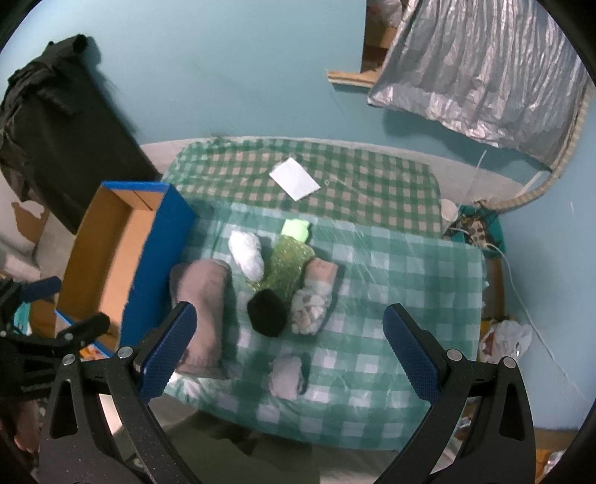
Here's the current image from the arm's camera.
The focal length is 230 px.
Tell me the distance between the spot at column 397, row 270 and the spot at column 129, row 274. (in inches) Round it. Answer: 21 inches
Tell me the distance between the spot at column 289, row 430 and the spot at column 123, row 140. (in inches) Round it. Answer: 52 inches
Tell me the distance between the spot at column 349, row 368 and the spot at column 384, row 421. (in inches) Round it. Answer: 5 inches
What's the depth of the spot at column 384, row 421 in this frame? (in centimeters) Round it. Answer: 26 centimeters
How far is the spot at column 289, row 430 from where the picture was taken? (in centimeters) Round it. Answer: 27 centimeters
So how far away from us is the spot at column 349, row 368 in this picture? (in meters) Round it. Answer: 0.31 meters
